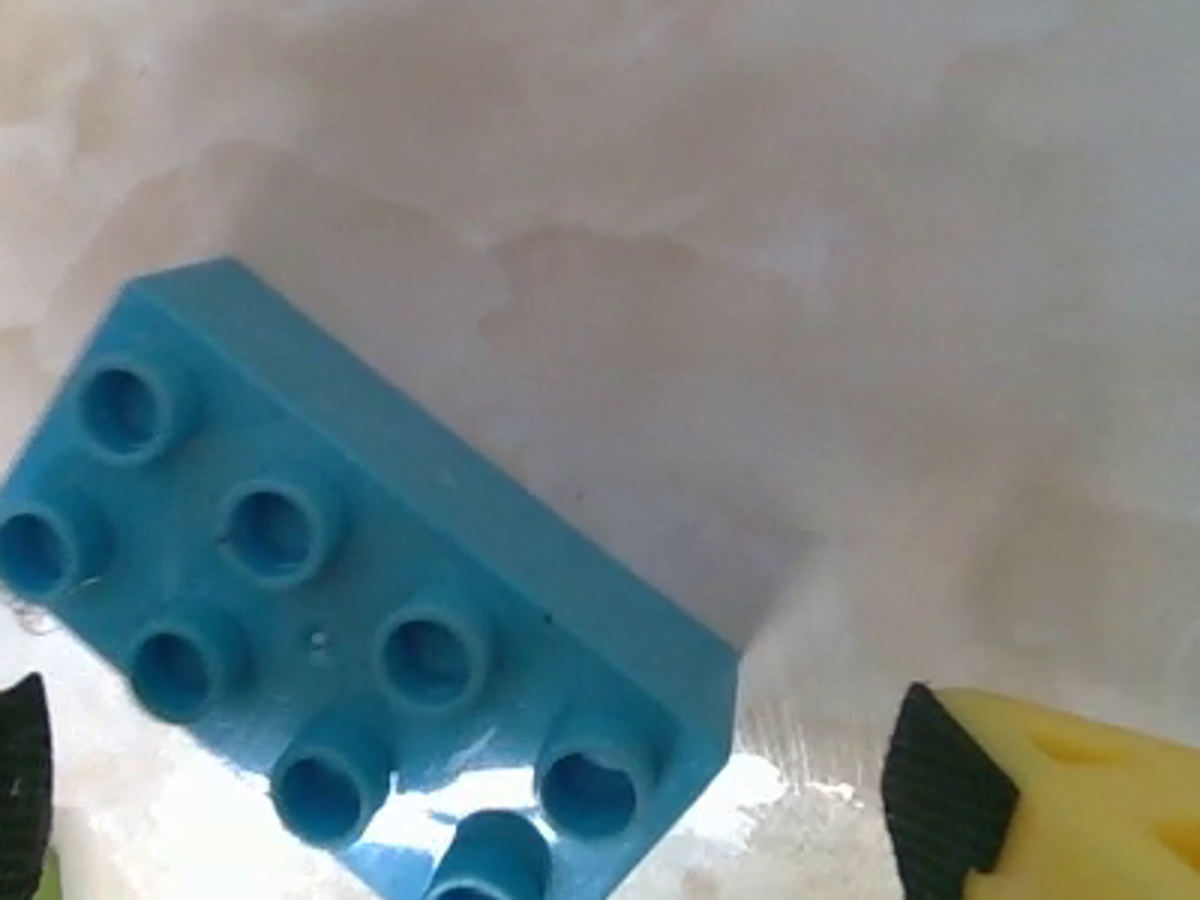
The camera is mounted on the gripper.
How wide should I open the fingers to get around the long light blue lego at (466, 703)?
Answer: Around 0.035m across.
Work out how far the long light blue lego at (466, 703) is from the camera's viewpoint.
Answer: Depth: 0.095m.
